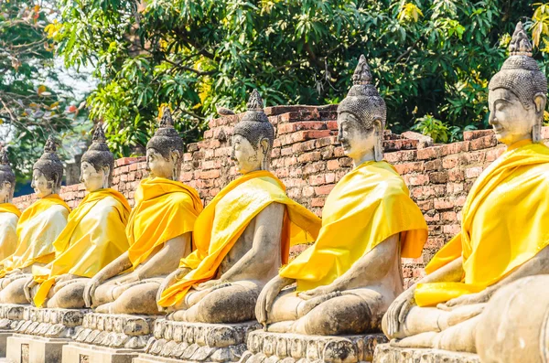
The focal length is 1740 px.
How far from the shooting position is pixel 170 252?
13420 mm

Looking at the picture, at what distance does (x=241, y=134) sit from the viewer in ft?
40.3

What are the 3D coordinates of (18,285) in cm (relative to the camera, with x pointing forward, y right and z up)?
(1684, -248, -101)

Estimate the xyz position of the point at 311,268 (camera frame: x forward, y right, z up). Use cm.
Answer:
(1041, 22, -52)

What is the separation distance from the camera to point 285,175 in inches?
590

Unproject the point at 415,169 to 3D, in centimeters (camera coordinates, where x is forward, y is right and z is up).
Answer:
(1272, 104, 9)

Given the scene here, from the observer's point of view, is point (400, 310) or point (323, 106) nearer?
point (400, 310)

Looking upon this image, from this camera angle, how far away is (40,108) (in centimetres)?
3125

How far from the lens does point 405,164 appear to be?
12873 millimetres

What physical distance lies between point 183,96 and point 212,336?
9106 mm

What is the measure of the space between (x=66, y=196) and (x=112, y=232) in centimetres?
769

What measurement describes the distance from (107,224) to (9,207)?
451 cm

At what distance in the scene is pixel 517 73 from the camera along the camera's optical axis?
8.91 metres

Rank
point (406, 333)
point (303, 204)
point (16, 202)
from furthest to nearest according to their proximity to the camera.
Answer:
point (16, 202), point (303, 204), point (406, 333)

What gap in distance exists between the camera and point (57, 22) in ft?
74.9

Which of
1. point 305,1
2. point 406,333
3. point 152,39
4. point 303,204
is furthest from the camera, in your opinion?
point 152,39

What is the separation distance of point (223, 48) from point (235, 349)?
828 centimetres

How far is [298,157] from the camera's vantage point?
14.7 metres

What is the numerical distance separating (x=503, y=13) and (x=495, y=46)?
2.92 ft

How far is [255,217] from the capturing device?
465 inches

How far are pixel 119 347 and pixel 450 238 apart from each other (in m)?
2.71

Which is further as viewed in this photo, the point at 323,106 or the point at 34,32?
the point at 34,32

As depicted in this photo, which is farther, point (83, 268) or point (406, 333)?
point (83, 268)
